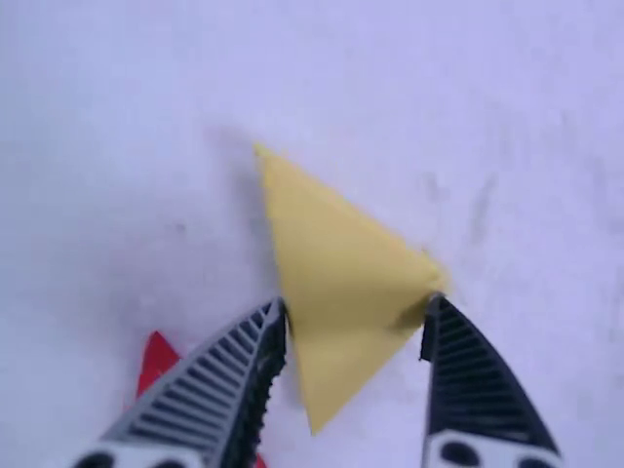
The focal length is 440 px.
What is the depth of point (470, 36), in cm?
10.0
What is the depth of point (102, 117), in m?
0.109
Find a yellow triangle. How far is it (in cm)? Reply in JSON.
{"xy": [356, 287], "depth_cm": 11.6}
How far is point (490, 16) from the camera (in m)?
0.098
